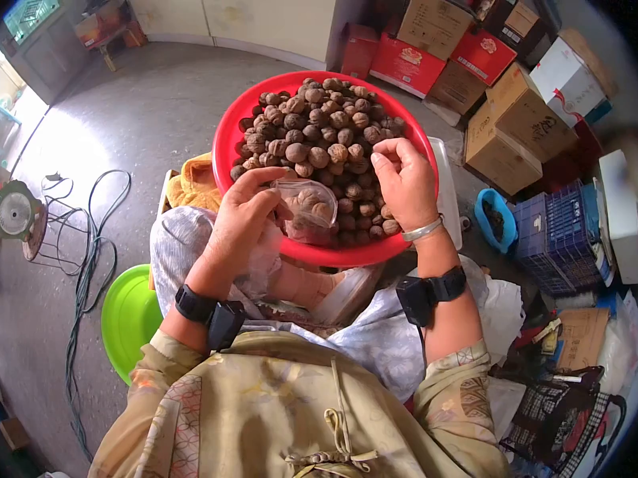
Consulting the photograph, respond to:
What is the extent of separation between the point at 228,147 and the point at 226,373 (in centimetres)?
41.5

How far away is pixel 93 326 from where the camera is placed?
0.794 metres

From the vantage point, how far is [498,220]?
42.95 inches

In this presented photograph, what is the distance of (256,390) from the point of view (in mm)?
221

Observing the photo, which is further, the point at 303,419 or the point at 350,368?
the point at 350,368

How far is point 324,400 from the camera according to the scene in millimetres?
245

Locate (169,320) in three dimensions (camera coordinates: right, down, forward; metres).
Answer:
(-0.192, 0.106, 0.262)

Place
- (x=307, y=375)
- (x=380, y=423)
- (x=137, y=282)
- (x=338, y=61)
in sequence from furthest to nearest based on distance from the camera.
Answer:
(x=338, y=61) → (x=137, y=282) → (x=307, y=375) → (x=380, y=423)

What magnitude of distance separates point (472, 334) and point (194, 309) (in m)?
0.369

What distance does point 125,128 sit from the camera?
102.7 centimetres

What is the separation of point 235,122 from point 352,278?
45.0 centimetres

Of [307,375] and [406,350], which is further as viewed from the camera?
[406,350]

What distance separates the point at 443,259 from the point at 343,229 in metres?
0.249

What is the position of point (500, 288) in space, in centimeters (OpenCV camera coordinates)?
(58.5, 15.3, 62.0)

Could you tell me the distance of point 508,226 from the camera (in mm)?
1031

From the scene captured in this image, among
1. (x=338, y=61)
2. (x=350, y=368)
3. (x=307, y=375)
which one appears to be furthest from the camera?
(x=338, y=61)

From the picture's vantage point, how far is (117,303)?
0.650 meters

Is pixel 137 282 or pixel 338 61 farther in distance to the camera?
pixel 338 61

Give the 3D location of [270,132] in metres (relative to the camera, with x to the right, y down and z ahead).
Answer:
(-0.092, -0.208, 0.440)

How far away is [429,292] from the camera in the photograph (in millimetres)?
289

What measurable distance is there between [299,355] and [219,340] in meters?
0.120

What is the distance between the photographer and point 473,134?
1067 millimetres

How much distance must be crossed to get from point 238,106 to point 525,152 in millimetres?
1273
